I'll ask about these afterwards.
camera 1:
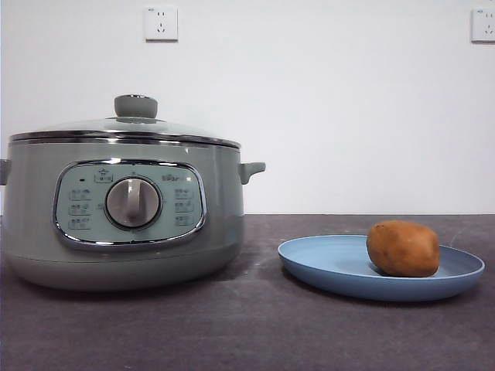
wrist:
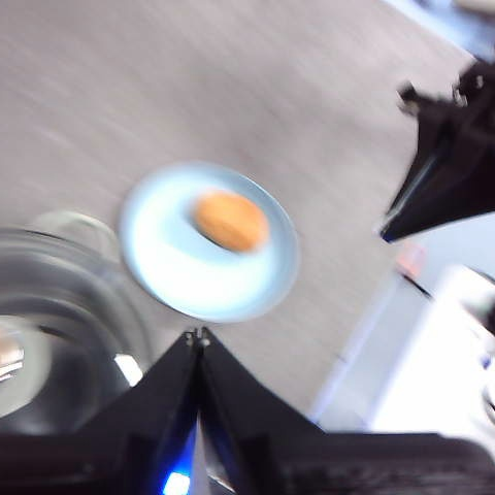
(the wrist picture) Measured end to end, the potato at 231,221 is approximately 3.8 inches.
